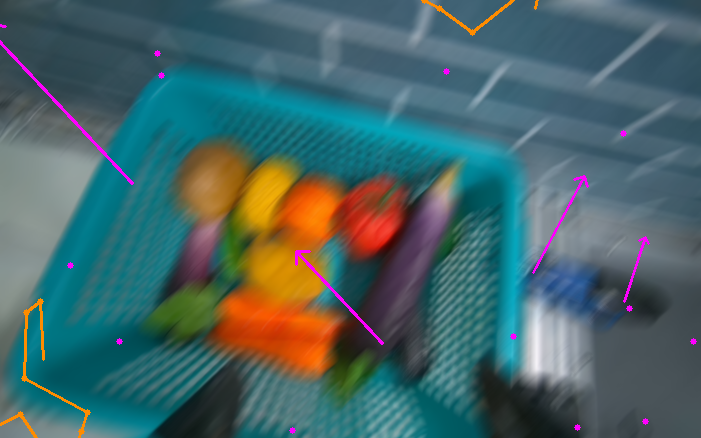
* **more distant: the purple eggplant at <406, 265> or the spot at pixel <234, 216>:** The spot at pixel <234, 216>.
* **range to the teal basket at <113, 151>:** 21 cm.
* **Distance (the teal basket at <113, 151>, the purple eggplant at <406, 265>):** 26 cm.
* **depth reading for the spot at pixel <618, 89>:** 17 cm.
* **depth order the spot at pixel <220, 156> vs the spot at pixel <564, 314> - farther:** The spot at pixel <564, 314>.
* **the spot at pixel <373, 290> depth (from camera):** 23 cm.
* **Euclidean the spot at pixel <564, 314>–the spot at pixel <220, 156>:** 43 cm.
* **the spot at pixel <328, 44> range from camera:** 19 cm.
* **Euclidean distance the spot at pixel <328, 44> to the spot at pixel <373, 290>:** 19 cm.
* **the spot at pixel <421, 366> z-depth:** 24 cm.
